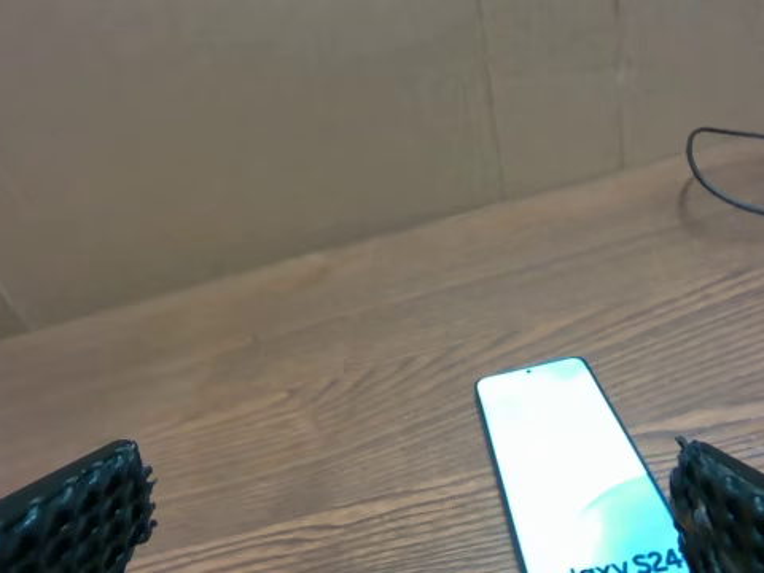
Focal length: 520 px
The TCP must translate sideways to align with the phone located at (591, 518), by 9 cm to the right.
The phone located at (591, 518) is at a depth of 25 cm.
Relative to where the jaws point in the wrist view, the phone located at (591, 518) is 14 cm down.
